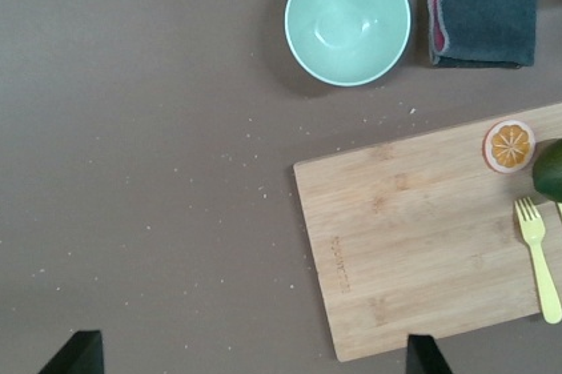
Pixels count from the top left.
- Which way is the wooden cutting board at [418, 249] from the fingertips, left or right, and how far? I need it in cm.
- Something like 15 centimeters to the right.
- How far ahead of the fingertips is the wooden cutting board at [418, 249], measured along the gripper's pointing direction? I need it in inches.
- 16 inches or so.
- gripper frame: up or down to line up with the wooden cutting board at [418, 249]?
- You'd move down.
